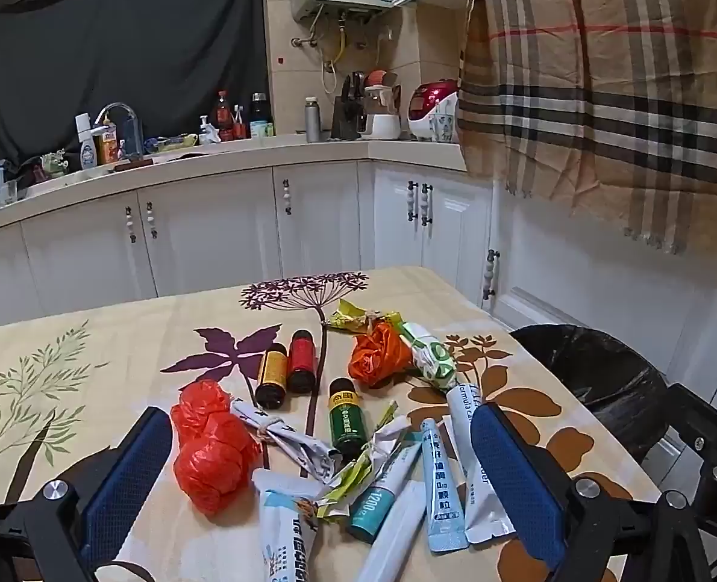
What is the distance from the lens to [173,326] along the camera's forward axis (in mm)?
386

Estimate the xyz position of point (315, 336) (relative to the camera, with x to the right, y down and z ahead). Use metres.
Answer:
(-0.043, 0.045, 0.365)

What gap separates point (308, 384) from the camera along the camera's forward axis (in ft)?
0.915

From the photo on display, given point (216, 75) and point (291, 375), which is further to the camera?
point (216, 75)

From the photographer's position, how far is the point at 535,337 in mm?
510

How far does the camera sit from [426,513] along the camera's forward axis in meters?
0.176

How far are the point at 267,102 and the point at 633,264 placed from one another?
62.68 inches

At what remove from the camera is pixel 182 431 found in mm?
200

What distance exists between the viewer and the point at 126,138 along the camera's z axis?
127.6 cm

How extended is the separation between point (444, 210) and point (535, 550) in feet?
3.036

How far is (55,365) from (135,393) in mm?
143

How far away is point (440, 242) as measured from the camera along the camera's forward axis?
3.195 feet

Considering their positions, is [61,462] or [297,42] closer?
[61,462]

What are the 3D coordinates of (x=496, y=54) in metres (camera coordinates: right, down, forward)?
(0.278, -0.455, 0.570)

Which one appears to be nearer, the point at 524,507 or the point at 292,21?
the point at 524,507

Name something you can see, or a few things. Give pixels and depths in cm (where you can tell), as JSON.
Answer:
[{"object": "bin", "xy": [598, 378], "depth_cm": 47.7}, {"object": "orange bag", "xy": [375, 357], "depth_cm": 27.4}, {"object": "cluttered counter", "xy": [170, 157]}, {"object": "floral tablecloth", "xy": [12, 385], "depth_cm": 25.5}, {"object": "crumpled red bag", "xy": [211, 455], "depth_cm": 17.2}]

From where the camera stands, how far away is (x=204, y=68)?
1364 millimetres

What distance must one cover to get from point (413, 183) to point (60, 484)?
1.049 meters
